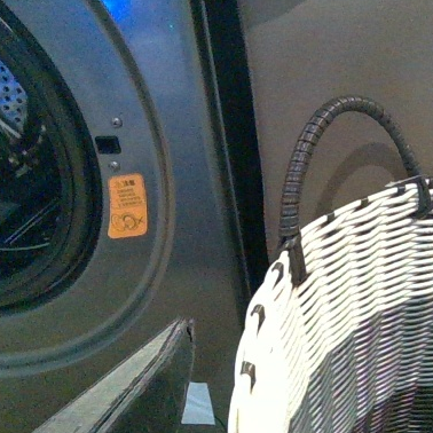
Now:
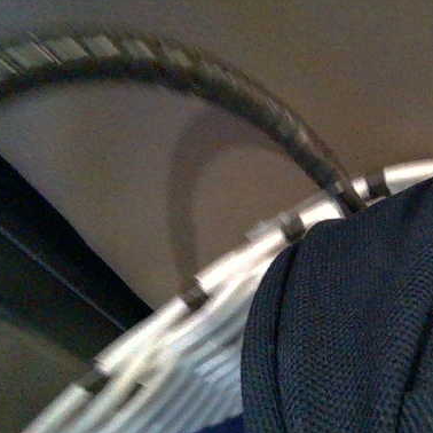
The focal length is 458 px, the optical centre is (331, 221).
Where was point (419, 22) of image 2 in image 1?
out of view
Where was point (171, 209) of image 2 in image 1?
[325, 191]
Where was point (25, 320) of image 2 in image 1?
[225, 238]
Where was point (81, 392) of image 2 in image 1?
[325, 218]
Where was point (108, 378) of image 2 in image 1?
[333, 217]
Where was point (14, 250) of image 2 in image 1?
[237, 198]
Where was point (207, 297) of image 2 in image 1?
[368, 203]
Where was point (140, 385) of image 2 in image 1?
[338, 229]
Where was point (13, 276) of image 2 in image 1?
[232, 211]
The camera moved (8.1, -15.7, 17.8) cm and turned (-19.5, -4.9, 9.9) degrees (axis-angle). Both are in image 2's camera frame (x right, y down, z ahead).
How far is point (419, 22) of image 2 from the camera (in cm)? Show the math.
In image 1: out of view, so can't triangulate
Estimated depth ≈ 13.3 cm
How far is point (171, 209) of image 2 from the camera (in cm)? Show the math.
In image 1: (325, 191)
Lens distortion: small
Corrected for the turn = (325, 191) rotated by (19.5, 4.9, -9.9) degrees = (346, 23)
Shift in y = 23 - 209 = -186 px
Pixels from centre = 23 - 221 = -198 px
Depth = (focal length × move down - pixels from centre × move ahead) / shift = (458 × (-15.7) - (-198) × 17.8) / (-186) = (-7190.6 - (-3524.4)) / (-186) = -3666.2 / (-186) = 19.7 cm
